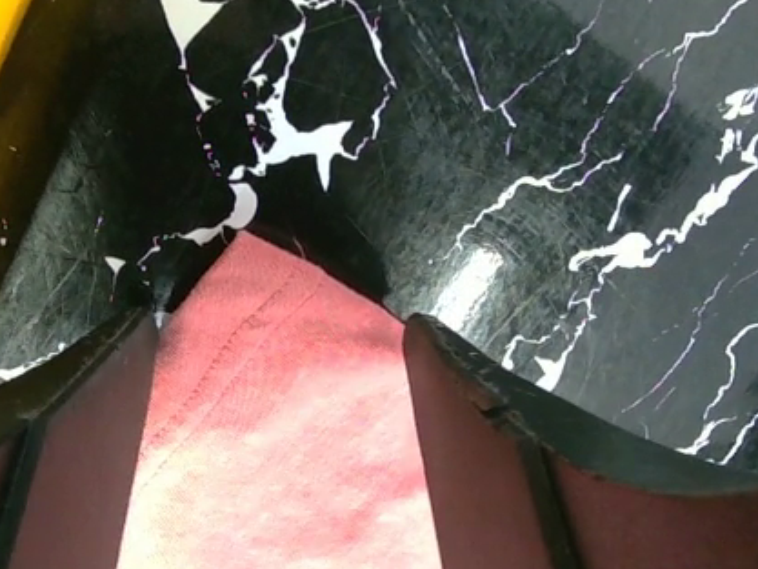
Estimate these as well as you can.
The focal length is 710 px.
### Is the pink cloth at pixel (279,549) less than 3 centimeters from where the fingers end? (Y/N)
N

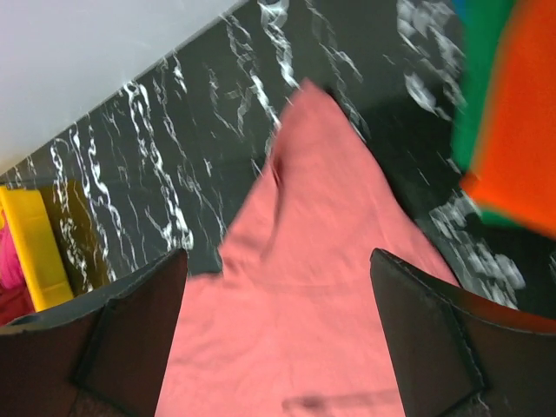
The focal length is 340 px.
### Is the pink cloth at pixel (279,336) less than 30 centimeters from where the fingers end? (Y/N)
Y

